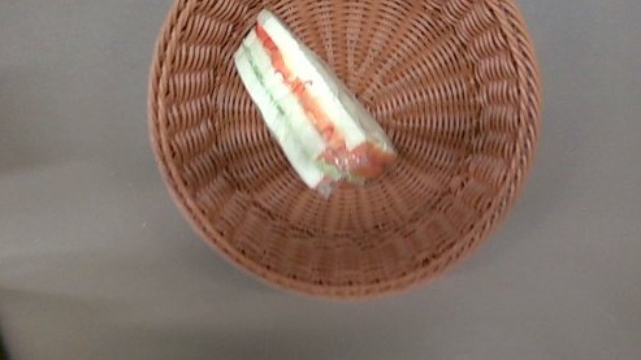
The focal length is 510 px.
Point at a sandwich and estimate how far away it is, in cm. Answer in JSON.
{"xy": [312, 111], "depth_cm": 32.1}
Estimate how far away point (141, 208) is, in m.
0.456
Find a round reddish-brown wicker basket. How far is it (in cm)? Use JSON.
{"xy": [454, 195], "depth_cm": 42.9}
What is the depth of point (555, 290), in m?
0.483
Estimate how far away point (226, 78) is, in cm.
40.5
